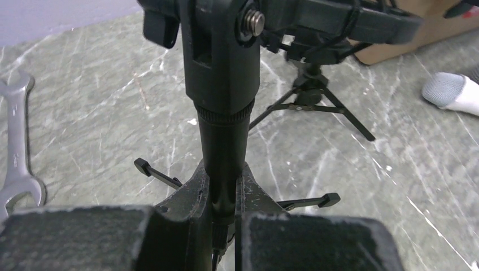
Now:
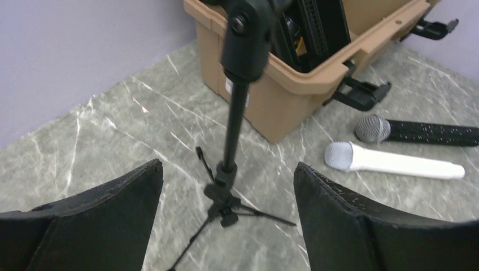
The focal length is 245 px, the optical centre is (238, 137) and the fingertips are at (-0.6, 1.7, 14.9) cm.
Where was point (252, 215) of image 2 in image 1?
[331, 111]
